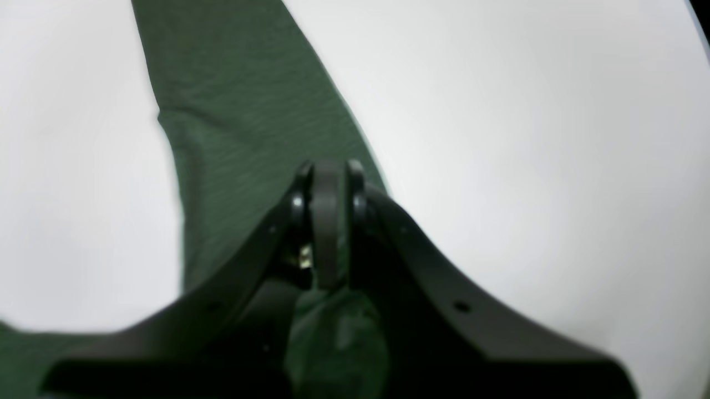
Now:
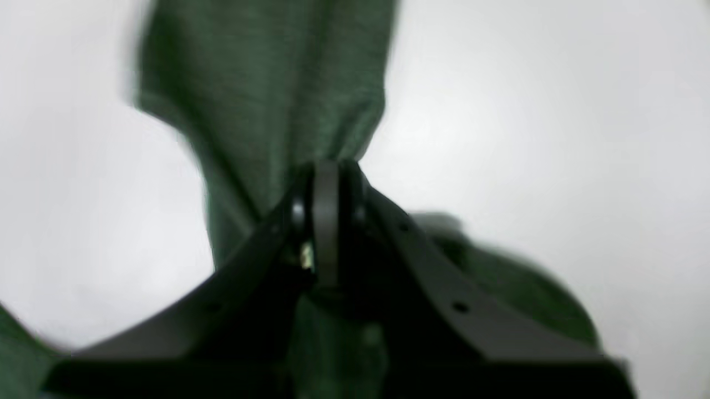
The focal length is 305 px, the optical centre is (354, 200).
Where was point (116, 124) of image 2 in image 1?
[99, 159]
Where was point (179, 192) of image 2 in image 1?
[144, 190]
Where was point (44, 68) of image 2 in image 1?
[44, 135]
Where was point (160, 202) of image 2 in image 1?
[131, 199]
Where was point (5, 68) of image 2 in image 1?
[12, 139]
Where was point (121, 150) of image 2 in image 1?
[102, 173]
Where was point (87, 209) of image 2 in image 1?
[76, 215]
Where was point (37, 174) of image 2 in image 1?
[35, 201]
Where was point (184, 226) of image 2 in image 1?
[149, 210]
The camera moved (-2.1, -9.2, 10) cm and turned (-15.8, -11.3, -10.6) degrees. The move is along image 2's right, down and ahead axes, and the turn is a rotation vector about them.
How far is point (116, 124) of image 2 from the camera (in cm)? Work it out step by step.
In image 1: (99, 159)
Lens distortion: small
Without the rotation = (99, 159) rotated by (15.8, 11.3, 10.6) degrees = (188, 39)
Disparity in y = 39 - 124 = -85 px
Pixels from centre = 39 - 200 = -161 px
Depth = (focal length * move down - pixels from centre * move ahead) / disparity = (305 * (-9.2) - (-161) * 10) / (-85) = (-2806 - (-1610)) / (-85) = -1196 / (-85) = 14.1 cm
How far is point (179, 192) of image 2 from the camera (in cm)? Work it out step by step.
In image 1: (144, 190)
Lens distortion: small
Without the rotation = (144, 190) rotated by (15.8, 11.3, 10.6) degrees = (226, 77)
Disparity in y = 77 - 192 = -115 px
Pixels from centre = 77 - 200 = -123 px
Depth = (focal length * move down - pixels from centre * move ahead) / disparity = (305 * (-9.2) - (-123) * 10) / (-115) = (-2806 - (-1230)) / (-115) = -1576 / (-115) = 13.7 cm
